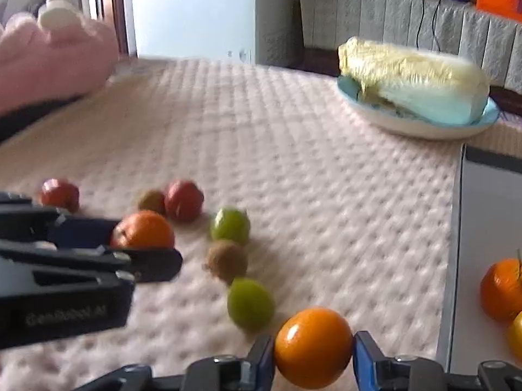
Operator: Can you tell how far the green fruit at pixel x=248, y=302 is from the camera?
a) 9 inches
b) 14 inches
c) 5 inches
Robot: a
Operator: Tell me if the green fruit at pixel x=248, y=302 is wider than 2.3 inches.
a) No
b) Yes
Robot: a
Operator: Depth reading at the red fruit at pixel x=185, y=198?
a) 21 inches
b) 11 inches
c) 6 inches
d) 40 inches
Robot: b
